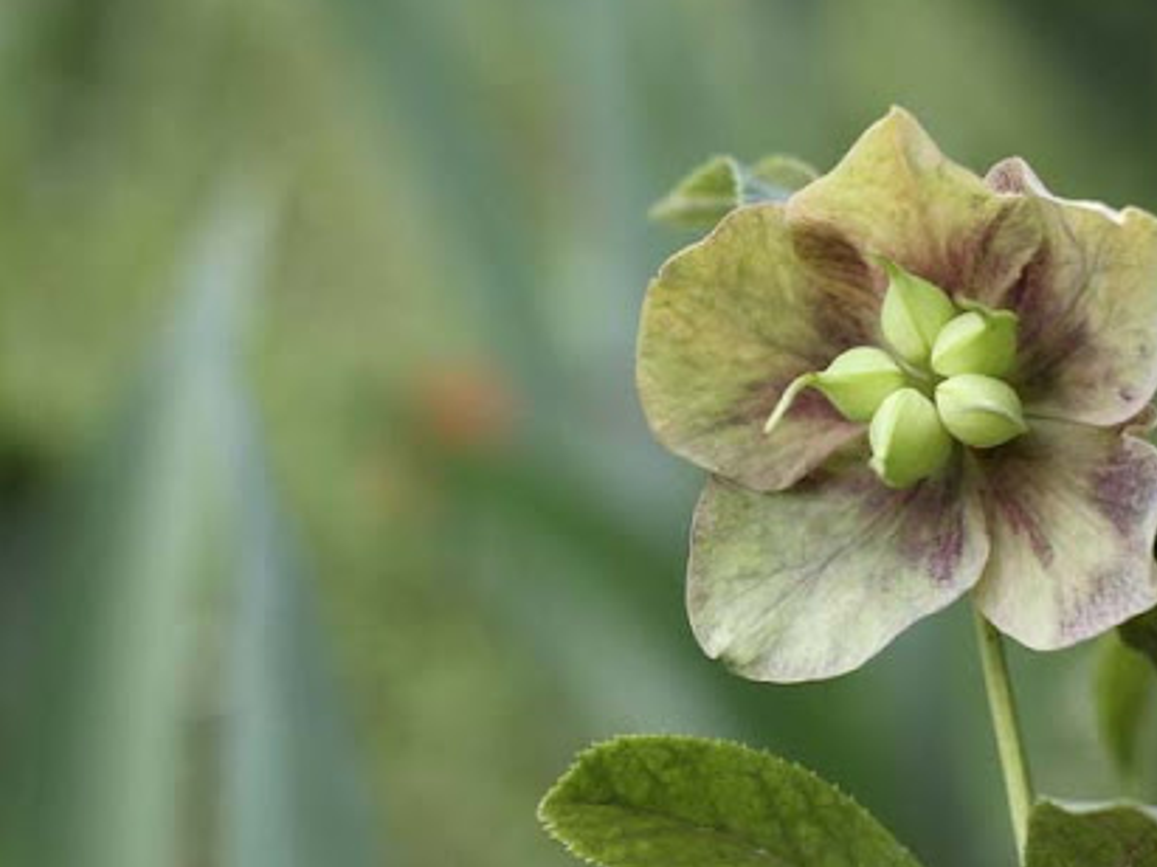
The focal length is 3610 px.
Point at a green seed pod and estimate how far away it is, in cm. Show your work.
Pixel: (913, 313)
Edges: (896, 263), (919, 367)
Size in pixels = √((919 - 896)² + (367 - 263)²) = 107 px
Real size ≈ 1.2 cm
Distance from the camera = focal length · real size / size in pixels = 3610 · 1.2 / 107 = 40.5 cm
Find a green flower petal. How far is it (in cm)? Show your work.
Pixel: (826, 570)
Edges: (688, 606), (983, 524)
Size in pixels = √((983 - 688)² + (606 - 524)²) = 306 px
Real size ≈ 3.4 cm
Distance from the camera = focal length · real size / size in pixels = 3610 · 3.4 / 306 = 40.1 cm
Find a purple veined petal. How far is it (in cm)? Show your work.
Pixel: (747, 350)
Edges: (741, 482), (755, 206)
Size in pixels = √((755 - 741)² + (482 - 206)²) = 276 px
Real size ≈ 3.2 cm
Distance from the camera = focal length · real size / size in pixels = 3610 · 3.2 / 276 = 41.9 cm
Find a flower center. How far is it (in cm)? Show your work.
Pixel: (924, 381)
Edges: (769, 432), (1014, 342)
Size in pixels = √((1014 - 769)² + (432 - 342)²) = 261 px
Real size ≈ 2.9 cm
Distance from the camera = focal length · real size / size in pixels = 3610 · 2.9 / 261 = 40.1 cm
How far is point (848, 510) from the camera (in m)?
0.412
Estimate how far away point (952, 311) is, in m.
0.406
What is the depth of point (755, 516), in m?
0.411
